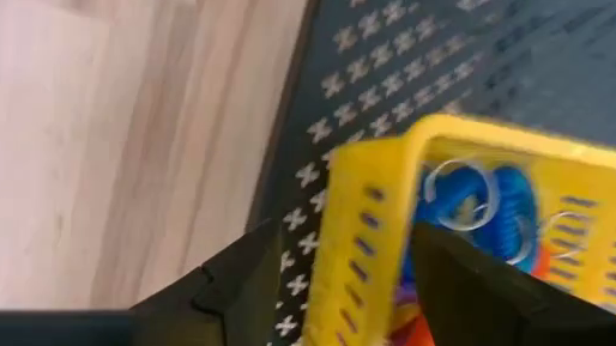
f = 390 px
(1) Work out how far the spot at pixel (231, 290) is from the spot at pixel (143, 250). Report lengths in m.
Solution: 0.207 metres.
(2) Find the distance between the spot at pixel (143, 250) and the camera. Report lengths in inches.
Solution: 9.8 inches.
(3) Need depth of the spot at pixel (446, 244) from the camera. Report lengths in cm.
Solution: 8.6 centimetres.
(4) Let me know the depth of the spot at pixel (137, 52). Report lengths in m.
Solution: 0.226 metres.
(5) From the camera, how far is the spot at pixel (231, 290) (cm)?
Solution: 6.6 centimetres.
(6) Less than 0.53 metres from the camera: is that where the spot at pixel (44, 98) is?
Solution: Yes.
